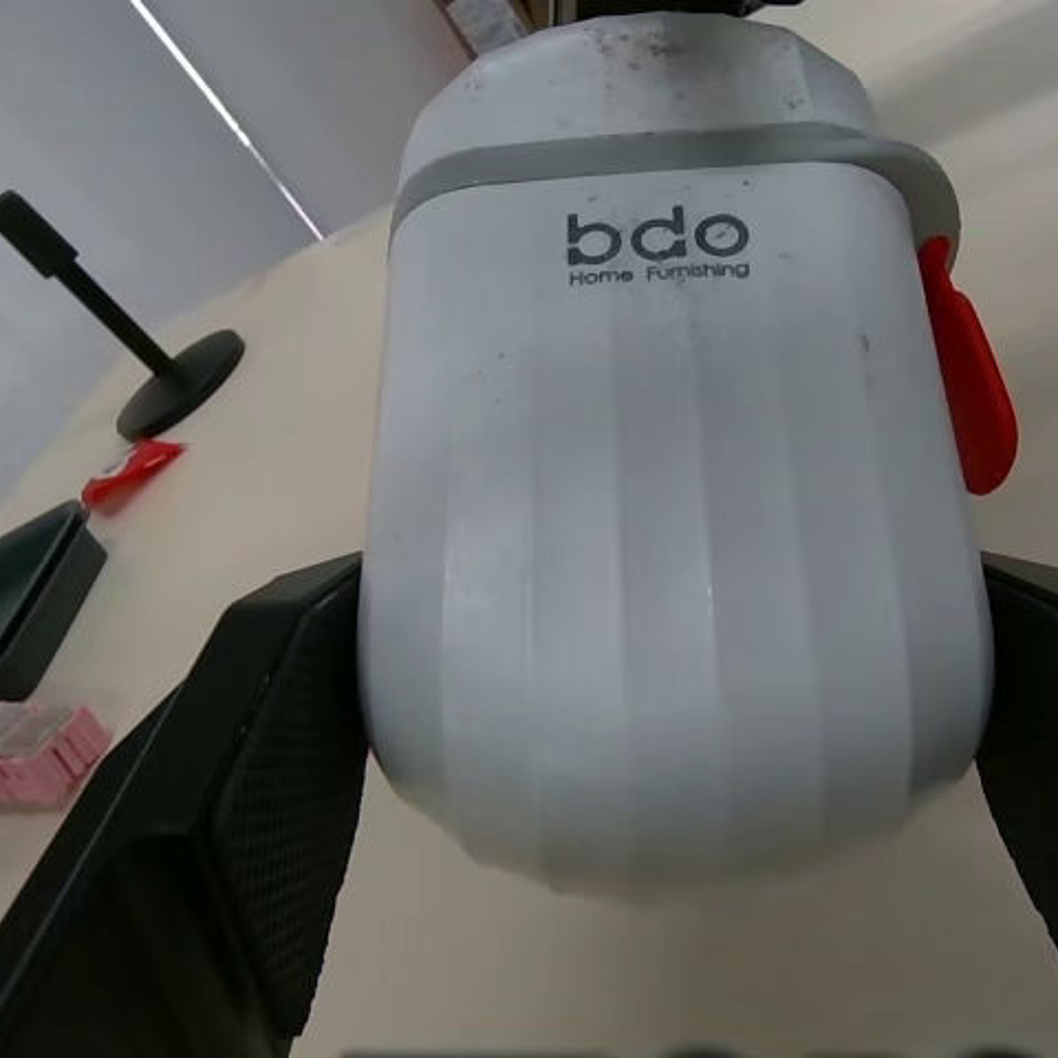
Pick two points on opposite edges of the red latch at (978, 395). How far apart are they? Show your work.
Physical size ≈ 3.1 cm
Endpoints: (945, 238), (998, 486)
Size in the image = √((998 - 945)² + (486 - 238)²) = 254 px
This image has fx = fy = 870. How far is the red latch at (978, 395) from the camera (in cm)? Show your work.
Distance = focal length · physical size / size in the image = 870 · 3.1 / 254 = 10.6 cm
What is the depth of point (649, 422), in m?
0.079
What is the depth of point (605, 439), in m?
0.079
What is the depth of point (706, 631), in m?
0.071
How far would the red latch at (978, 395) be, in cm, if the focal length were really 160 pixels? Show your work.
Distance = focal length · physical size / size in the image = 160 · 3.1 / 254 = 2.0 cm
